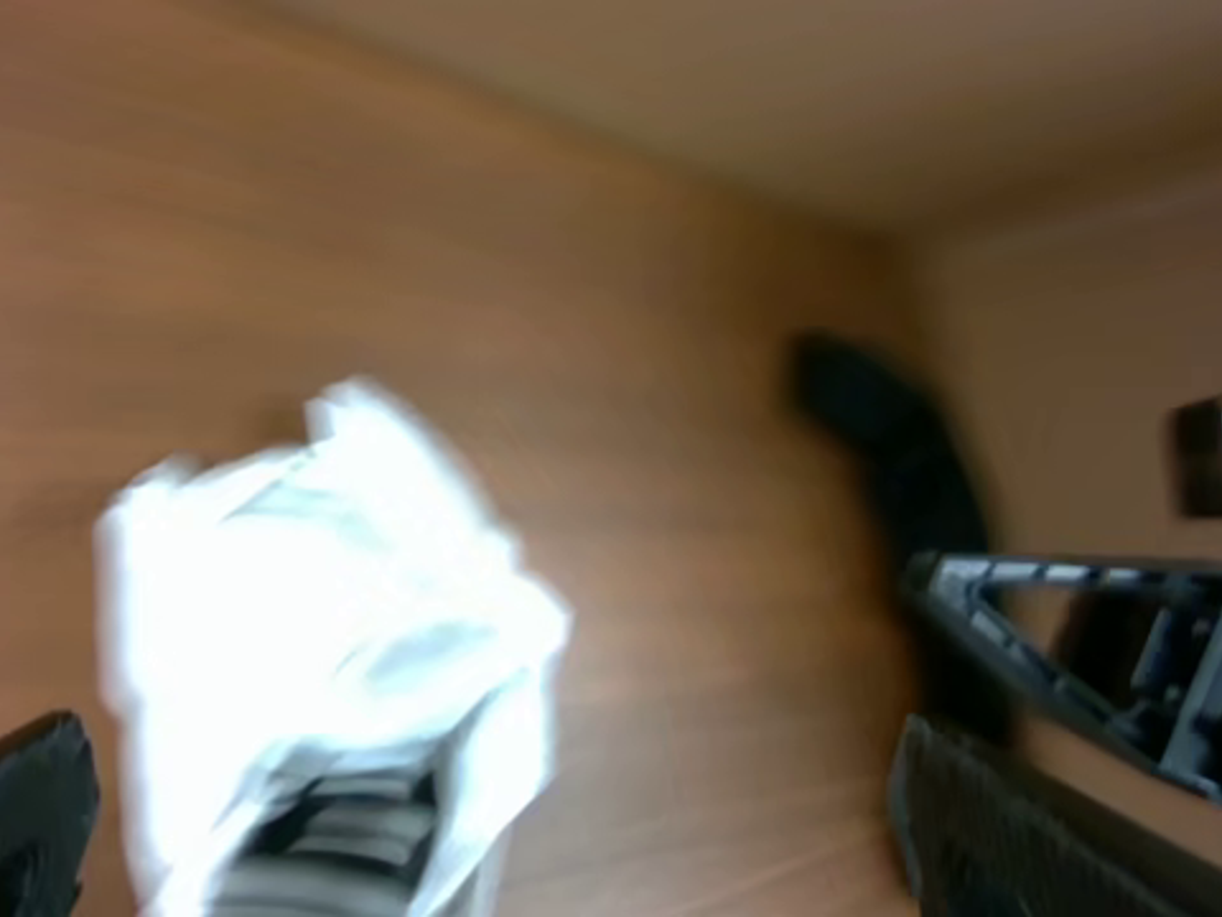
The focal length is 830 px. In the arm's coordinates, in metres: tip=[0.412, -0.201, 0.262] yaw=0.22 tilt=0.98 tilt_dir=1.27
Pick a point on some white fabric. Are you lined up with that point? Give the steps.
White fabric: at (332, 620)
Going straight down, the gripper lands at: (53, 749)
Error right in the image ≈ 0.109 m
Error up in the image ≈ 0.060 m
Image right, in the arm's axes = (cos(yaw), sin(yaw)) = (cos(0.22), sin(0.22)) = (0.976, 0.218)
Image up, in the arm's axes = (-sin(yaw), cos(yaw)) = (-0.218, 0.976)
Move = error right * image right + error up * image up = 0.109 * (0.976, 0.218) + 0.060 * (-0.218, 0.976) = (0.093, 0.082) m
New position = tip + move = (0.412, -0.201) + (0.093, 0.082) = (0.505, -0.119) m
Length of the move = sqrt(0.093^2 + 0.082^2) = 0.124 m
Lined up (within 0.02 m)? 0.124 >= 0.02, so no
